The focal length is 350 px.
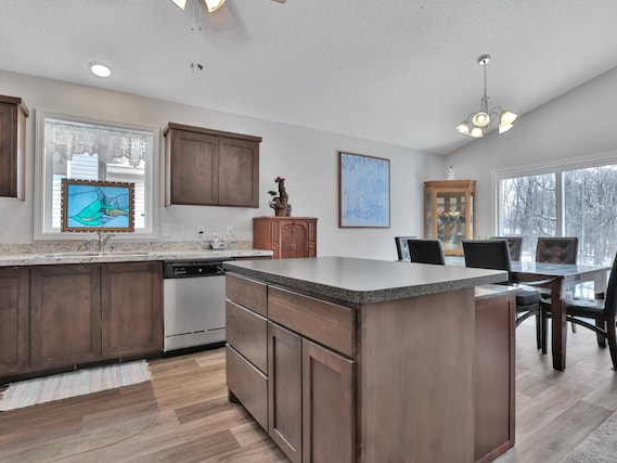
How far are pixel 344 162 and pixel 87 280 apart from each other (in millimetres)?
3386

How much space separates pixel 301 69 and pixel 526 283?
2842 mm

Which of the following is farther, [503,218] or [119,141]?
[503,218]

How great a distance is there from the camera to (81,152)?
343cm

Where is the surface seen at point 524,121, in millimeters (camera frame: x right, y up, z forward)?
(3127, 1586, 4912)

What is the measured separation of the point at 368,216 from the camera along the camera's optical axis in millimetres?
5231

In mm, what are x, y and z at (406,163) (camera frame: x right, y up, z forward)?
(1623, 1132, 5704)

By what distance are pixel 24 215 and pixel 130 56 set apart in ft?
5.50

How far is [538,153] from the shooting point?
15.6 feet

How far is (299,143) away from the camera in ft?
15.1

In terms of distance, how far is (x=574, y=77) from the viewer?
4102 mm

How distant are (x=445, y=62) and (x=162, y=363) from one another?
157 inches

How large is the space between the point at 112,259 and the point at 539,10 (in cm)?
422

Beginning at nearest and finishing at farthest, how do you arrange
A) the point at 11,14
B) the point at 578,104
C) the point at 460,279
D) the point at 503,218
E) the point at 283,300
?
the point at 460,279 → the point at 283,300 → the point at 11,14 → the point at 578,104 → the point at 503,218

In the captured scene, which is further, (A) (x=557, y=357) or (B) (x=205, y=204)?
(B) (x=205, y=204)

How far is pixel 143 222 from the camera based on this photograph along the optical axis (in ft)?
12.2

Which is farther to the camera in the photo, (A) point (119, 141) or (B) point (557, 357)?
(A) point (119, 141)

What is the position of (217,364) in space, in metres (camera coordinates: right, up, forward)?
(-0.77, -1.14, 3.01)

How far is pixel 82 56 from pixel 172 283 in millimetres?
2065

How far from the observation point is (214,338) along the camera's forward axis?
11.1 ft

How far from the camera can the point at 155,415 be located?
2183 millimetres

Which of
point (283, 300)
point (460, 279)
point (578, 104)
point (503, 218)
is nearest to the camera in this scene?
point (460, 279)

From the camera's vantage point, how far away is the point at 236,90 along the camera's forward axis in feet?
12.2
